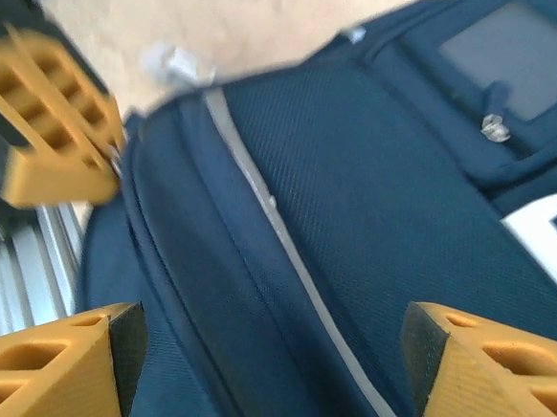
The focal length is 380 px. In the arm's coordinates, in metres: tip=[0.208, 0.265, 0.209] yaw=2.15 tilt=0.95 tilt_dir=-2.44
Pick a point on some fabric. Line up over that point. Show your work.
Fabric: at (368, 207)
Spot straight below the gripper: (323, 358)
Error right in the image ≈ 0.033 m
Error up in the image ≈ 0.061 m
Image right, in the arm's axes = (cos(yaw), sin(yaw)) = (cos(2.15), sin(2.15)) = (-0.547, 0.837)
Image up, in the arm's axes = (-sin(yaw), cos(yaw)) = (-0.837, -0.547)
Move = error right × image right + error up × image up = 0.033 × (-0.547, 0.837) + 0.061 × (-0.837, -0.547) = (-0.069, -0.006) m
Target = tip + move = (0.208, 0.265) + (-0.069, -0.006) = (0.139, 0.259) m
Length of the move = √((-0.069)² + (-0.006)²) = 0.069 m
Lined up to begin with (within 0.02 m)? 0.069 ≥ 0.02, so no
